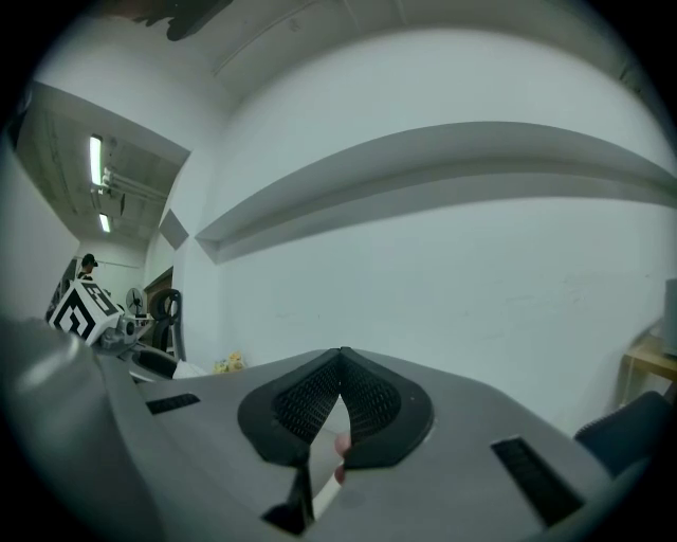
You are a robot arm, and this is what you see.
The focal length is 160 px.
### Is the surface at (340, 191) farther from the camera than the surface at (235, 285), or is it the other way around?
the surface at (235, 285)

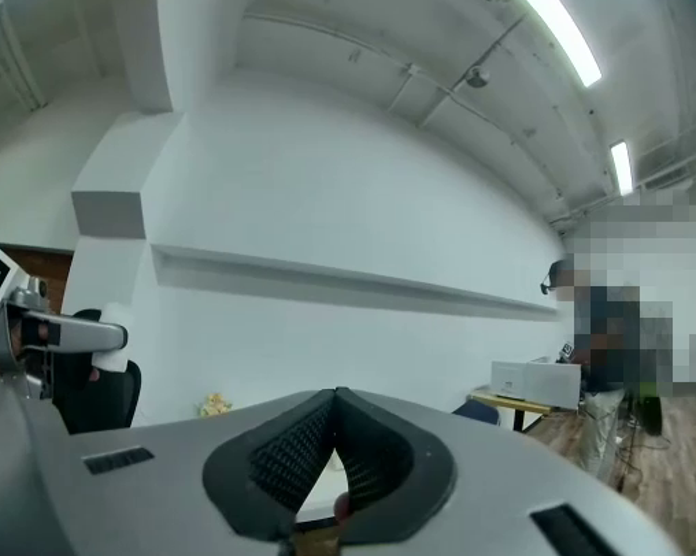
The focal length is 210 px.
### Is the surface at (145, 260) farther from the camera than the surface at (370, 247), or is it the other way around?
the surface at (370, 247)

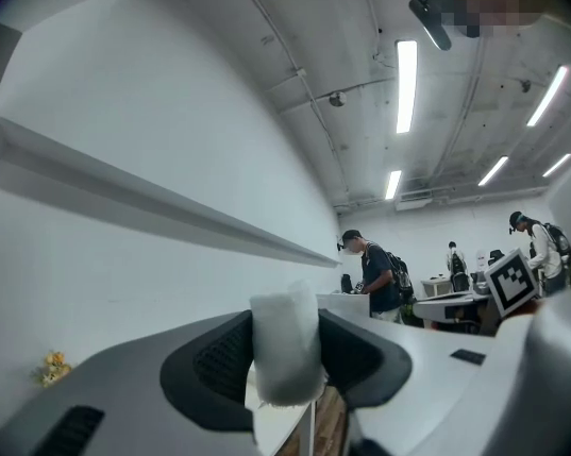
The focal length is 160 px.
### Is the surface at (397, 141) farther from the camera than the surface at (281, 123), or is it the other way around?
the surface at (397, 141)

